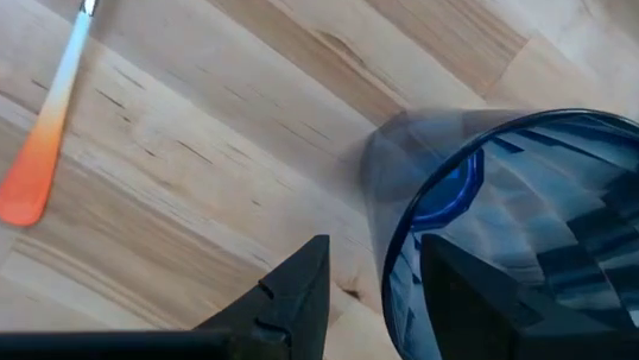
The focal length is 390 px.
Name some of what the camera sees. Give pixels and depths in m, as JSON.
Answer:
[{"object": "blue cup", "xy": [538, 229], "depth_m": 0.182}]

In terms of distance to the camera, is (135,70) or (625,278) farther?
(135,70)

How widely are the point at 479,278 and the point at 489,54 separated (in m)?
0.16

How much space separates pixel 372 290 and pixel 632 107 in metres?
0.18

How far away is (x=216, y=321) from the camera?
0.06m

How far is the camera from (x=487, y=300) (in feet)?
0.22

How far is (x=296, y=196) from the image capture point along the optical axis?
0.690 ft

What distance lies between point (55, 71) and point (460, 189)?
8.17 inches

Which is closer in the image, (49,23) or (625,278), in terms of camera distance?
(625,278)

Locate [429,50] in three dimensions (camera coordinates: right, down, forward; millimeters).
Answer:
(56, -66, 192)

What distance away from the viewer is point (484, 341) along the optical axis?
0.220ft

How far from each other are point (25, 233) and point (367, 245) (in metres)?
0.18

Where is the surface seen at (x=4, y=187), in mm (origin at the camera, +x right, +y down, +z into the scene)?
(-155, 4, 198)

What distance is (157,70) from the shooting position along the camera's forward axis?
0.617ft

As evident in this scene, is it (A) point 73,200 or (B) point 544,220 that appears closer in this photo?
(B) point 544,220

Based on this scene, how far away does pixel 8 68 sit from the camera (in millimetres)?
184

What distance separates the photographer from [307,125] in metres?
0.20

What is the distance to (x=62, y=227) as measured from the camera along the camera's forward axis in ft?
0.68
